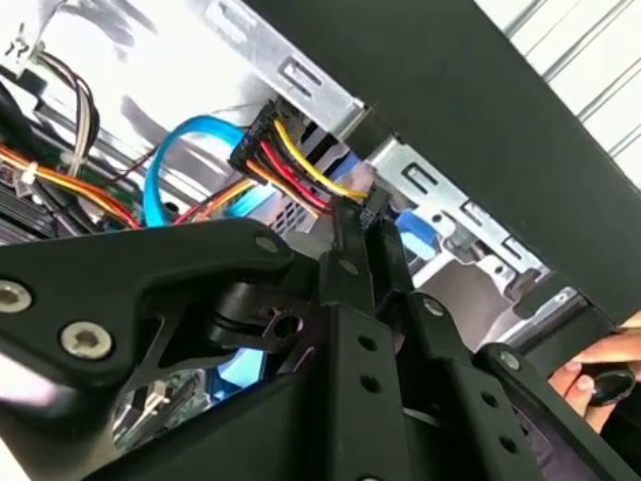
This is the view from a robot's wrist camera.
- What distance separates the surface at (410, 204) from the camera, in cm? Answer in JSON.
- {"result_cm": 19}
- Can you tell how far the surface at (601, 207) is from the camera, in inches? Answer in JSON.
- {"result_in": 7}
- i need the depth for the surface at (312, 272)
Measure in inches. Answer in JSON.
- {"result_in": 5}
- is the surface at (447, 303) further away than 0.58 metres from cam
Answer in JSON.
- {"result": false}
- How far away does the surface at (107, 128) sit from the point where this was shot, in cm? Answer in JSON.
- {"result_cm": 32}
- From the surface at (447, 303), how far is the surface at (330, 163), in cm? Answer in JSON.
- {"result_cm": 10}
